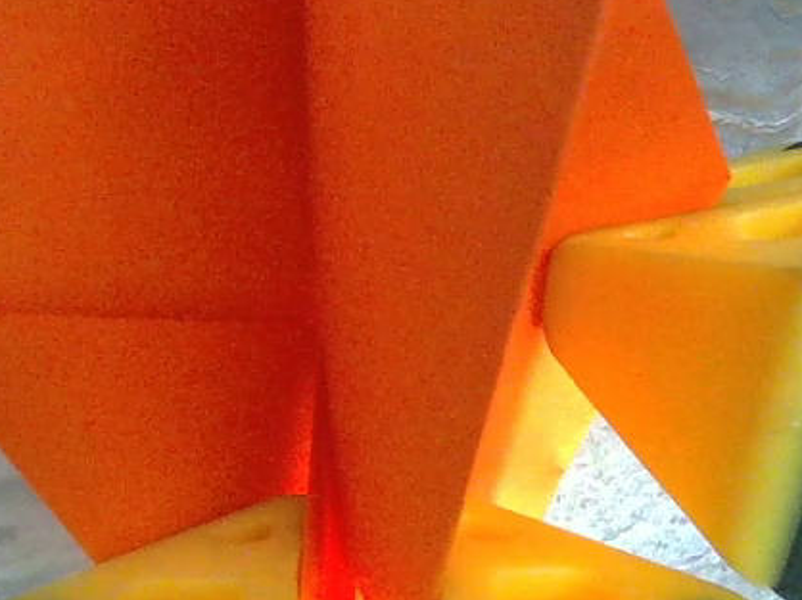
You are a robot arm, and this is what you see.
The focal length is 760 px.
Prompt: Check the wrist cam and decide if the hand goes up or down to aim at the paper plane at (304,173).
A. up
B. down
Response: A.

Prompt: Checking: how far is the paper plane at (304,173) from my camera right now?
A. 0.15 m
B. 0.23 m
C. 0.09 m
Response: C.

